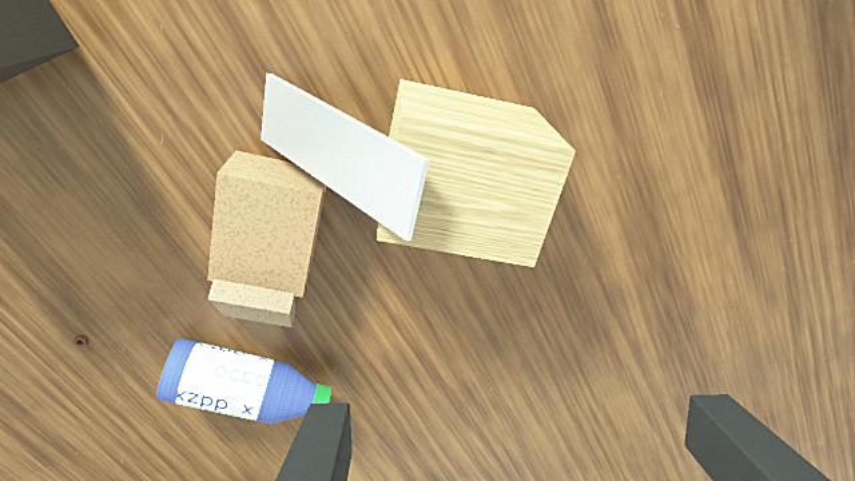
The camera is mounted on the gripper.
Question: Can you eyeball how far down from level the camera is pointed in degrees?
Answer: 62 deg.

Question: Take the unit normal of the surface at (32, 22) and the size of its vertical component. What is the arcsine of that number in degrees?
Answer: 0 deg.

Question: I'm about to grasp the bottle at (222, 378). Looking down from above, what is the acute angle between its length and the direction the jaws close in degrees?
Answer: 21 deg.

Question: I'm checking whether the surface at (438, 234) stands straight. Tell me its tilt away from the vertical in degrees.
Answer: 90 deg.

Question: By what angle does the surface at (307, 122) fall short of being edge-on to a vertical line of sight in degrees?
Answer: 41 deg.

